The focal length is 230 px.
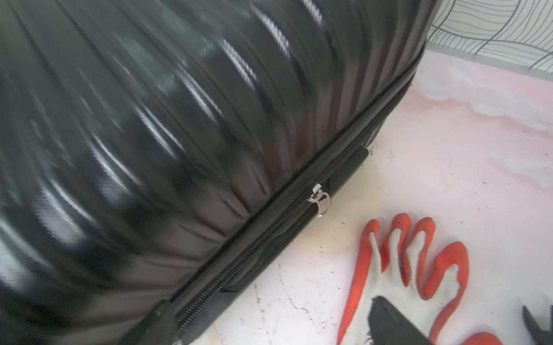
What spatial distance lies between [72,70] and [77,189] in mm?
47

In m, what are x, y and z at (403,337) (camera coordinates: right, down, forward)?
(0.039, 0.048, 0.072)

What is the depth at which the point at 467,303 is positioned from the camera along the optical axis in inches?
8.83

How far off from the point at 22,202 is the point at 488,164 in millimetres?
388

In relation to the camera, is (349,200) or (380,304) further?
(349,200)

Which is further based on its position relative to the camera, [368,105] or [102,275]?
[368,105]

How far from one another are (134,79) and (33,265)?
71 millimetres

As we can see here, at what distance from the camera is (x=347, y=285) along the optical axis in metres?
0.245

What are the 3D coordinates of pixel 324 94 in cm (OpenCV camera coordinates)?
(2.4, -3.6, 11.8)

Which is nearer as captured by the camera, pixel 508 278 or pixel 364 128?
pixel 364 128

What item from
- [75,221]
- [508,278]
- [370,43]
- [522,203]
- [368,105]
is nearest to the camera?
[75,221]

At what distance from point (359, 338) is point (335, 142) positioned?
178 millimetres

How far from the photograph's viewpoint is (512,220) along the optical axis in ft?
0.818

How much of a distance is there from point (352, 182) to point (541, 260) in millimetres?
185

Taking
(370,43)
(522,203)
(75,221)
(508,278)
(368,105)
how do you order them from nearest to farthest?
1. (75,221)
2. (370,43)
3. (368,105)
4. (508,278)
5. (522,203)

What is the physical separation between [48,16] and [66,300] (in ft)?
0.399

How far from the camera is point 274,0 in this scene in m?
0.097

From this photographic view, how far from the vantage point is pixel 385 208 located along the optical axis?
27.3cm

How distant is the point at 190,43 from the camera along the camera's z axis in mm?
92

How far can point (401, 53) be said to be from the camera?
0.146m

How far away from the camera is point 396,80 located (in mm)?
169

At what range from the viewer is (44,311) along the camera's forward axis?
0.080 m

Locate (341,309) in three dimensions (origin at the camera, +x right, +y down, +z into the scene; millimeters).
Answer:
(66, 131, 236)
